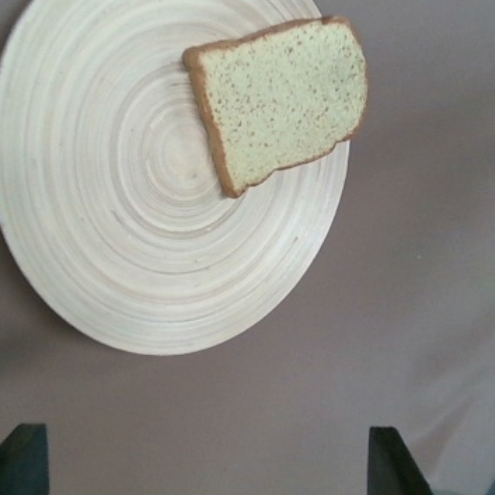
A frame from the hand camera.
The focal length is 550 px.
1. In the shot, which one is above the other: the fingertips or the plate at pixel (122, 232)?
In the shot, the plate at pixel (122, 232) is above the fingertips.
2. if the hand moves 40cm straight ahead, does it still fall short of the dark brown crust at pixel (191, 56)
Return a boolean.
false
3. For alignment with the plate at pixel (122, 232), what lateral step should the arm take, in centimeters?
Roughly 7.6cm left for the plate.
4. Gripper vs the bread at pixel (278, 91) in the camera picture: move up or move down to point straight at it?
It's up.
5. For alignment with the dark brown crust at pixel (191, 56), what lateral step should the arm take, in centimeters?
About 2.7cm left, I think.
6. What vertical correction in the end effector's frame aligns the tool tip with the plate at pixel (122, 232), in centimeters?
Go 4.3cm up.
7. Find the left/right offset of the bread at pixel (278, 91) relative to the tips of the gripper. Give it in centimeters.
Approximately 3.6cm right.
